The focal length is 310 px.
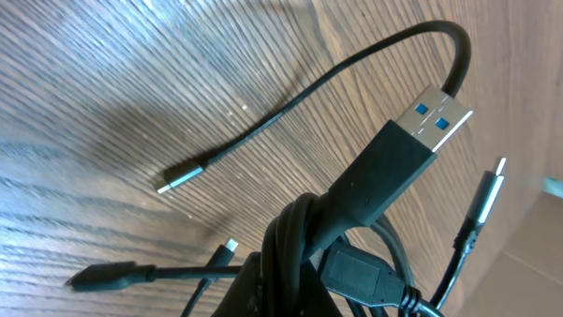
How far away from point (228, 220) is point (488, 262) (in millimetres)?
836

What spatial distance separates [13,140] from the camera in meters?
0.134

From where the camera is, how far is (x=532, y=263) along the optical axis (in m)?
0.772

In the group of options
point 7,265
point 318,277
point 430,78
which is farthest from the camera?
point 430,78

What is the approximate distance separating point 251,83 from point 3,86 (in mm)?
117

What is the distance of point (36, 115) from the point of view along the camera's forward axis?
13.6cm

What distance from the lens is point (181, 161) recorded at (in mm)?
184

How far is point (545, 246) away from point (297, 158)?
0.897 m

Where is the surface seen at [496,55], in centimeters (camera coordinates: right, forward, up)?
(26.5, 37.0, 12.6)

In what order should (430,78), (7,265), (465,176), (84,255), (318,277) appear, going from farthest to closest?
(465,176) > (430,78) > (84,255) > (7,265) > (318,277)

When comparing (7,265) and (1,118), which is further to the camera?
(7,265)

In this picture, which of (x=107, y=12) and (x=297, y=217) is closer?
(x=297, y=217)

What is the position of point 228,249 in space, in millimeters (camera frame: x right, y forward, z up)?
(-40, 225, -67)

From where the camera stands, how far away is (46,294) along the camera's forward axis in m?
0.167

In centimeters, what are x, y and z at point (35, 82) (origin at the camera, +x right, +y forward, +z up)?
(-10.6, 13.1, 3.3)

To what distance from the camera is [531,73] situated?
45.8 cm

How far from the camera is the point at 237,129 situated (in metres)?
0.198

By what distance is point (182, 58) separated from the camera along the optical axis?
16.2cm

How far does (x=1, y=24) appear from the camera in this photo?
120 mm

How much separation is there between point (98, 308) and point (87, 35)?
0.523 feet

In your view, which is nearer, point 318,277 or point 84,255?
point 318,277

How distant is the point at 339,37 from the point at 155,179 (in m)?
0.156

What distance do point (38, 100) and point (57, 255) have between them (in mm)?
84
